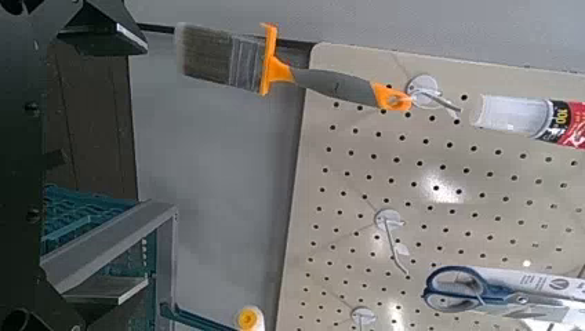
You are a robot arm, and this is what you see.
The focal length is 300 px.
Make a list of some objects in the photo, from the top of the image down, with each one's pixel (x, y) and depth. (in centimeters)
- metal pegboard hook: [420, 79]; 34.9 cm
- white caulk tube: [562, 123]; 25.4 cm
- beige pegboard: [465, 195]; 38.3 cm
- teal plastic basket: [69, 214]; 27.2 cm
- metal pegboard hook: [388, 221]; 40.8 cm
- gray metal frame: [76, 261]; 19.6 cm
- metal pegboard hook: [363, 316]; 47.0 cm

